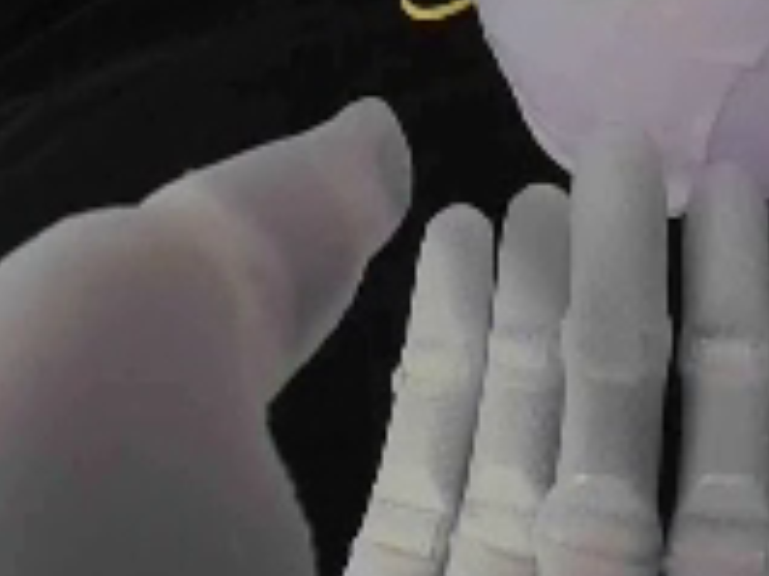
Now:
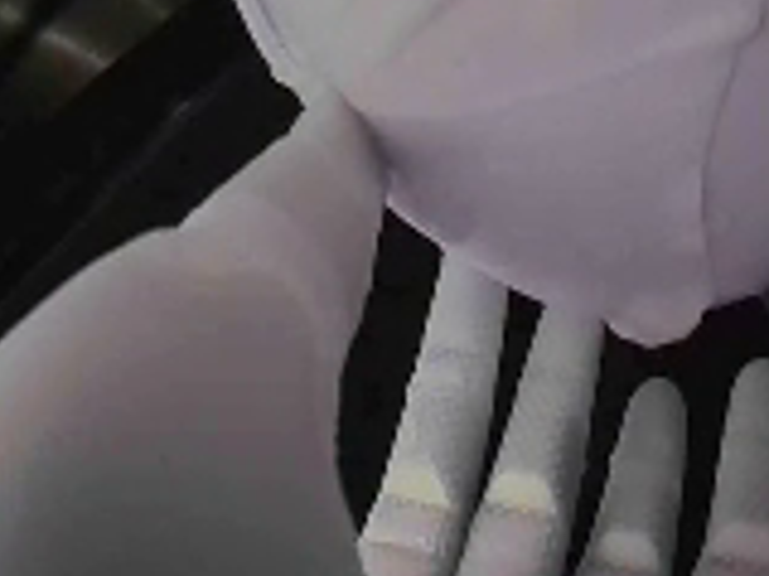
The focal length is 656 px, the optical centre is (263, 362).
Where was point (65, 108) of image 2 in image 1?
out of view
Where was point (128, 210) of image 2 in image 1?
out of view
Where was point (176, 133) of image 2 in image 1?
out of view
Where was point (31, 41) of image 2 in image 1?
out of view
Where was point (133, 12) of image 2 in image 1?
out of view
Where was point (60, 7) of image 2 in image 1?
out of view
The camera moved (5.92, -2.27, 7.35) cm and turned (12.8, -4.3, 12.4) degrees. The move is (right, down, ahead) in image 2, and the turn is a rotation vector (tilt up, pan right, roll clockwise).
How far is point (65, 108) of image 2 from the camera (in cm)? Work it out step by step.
In image 1: out of view, so can't triangulate
Depth ≈ 123.1 cm
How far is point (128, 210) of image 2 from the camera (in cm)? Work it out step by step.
In image 1: out of view, so can't triangulate
Depth ≈ 126.0 cm
